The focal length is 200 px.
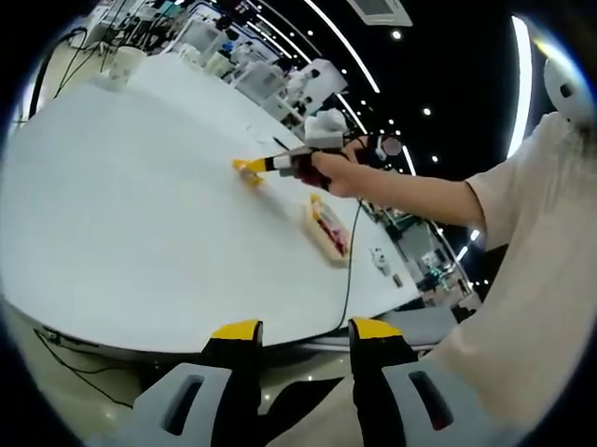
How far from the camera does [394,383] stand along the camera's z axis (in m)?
0.046

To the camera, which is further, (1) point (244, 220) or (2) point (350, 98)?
(2) point (350, 98)

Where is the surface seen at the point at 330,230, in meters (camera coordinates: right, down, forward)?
(0.078, 0.007, 0.544)

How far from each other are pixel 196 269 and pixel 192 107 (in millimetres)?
436

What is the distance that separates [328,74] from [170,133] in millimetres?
5937

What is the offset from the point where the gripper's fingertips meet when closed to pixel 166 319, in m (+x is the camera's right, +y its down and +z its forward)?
(-0.119, 0.032, 0.008)

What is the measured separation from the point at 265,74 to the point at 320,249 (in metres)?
2.004

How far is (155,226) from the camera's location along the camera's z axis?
174 millimetres

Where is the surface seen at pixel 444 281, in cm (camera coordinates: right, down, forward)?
(380.5, 143.6, 416.4)

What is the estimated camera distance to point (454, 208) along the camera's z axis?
276 mm

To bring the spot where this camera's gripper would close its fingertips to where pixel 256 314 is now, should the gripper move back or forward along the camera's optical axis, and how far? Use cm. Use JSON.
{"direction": "forward", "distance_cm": 9.7}

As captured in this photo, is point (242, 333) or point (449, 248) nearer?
point (242, 333)

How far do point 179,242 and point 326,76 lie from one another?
6.063m

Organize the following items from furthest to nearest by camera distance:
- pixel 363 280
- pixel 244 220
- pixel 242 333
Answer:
1. pixel 363 280
2. pixel 244 220
3. pixel 242 333

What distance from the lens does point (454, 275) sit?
409.1 centimetres

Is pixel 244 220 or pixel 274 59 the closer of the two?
pixel 244 220

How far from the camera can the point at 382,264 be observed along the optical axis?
2.664 feet

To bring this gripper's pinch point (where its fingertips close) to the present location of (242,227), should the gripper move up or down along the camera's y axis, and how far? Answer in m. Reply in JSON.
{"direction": "up", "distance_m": 0.051}

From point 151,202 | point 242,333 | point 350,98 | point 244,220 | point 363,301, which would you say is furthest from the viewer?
point 350,98

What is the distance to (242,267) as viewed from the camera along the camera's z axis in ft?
0.817

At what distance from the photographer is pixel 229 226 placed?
0.897 feet

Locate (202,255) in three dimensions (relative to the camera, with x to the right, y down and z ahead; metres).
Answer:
(-0.116, 0.032, 0.209)

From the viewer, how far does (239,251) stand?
0.262 meters

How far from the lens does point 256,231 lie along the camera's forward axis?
321mm

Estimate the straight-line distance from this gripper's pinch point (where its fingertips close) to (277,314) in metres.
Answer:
0.141

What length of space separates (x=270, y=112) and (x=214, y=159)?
2.774 m

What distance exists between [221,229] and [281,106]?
2.954m
